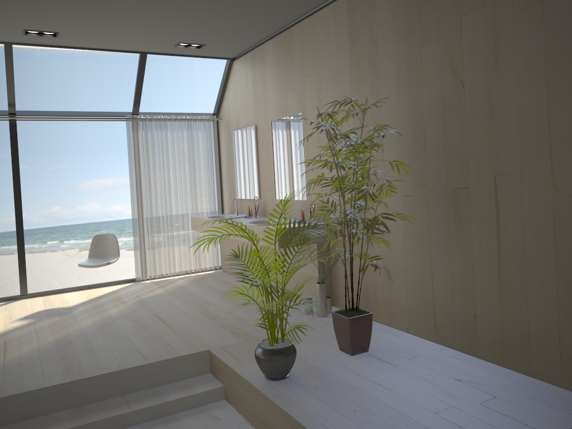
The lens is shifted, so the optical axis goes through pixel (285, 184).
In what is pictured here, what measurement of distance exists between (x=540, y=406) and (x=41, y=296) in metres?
5.25

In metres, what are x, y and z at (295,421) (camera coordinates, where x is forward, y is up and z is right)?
(2.50, -1.19, 0.05)

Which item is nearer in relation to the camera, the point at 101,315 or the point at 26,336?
the point at 26,336

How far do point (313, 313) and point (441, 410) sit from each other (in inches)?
77.7

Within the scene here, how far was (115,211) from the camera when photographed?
15828 mm

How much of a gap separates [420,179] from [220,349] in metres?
1.89

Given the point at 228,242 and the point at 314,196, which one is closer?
the point at 314,196

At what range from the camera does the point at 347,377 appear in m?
2.97

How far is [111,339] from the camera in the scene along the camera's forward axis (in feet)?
13.0

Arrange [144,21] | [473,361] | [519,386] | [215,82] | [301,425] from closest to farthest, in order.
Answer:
1. [301,425]
2. [519,386]
3. [473,361]
4. [144,21]
5. [215,82]

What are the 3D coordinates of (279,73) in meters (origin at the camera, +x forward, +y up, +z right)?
(5.23, 1.18, -0.07)

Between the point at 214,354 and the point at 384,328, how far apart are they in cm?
132

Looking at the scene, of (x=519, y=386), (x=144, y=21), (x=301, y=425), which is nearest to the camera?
(x=301, y=425)

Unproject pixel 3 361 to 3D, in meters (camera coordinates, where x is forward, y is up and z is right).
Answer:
(3.61, -1.29, -2.06)

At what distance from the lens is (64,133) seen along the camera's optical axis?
15.3 m

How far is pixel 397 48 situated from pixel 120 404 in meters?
3.09

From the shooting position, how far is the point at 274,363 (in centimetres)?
291

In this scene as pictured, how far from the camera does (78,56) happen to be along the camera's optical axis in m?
15.5

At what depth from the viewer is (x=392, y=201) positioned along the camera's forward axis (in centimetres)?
378

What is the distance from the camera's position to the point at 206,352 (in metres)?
3.59

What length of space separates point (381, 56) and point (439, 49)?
593mm

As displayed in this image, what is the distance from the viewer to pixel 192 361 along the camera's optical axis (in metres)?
3.54
